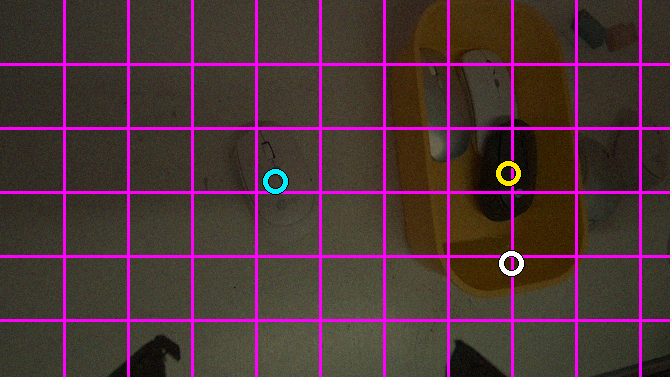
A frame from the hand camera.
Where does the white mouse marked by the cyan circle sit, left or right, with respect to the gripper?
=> left
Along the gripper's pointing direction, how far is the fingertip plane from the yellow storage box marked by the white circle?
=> 6.8 in
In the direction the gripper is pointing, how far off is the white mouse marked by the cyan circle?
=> 6.4 in
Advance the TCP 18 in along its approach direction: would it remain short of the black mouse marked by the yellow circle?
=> no
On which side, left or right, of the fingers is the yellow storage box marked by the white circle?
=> right
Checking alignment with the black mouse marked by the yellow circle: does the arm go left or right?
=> right
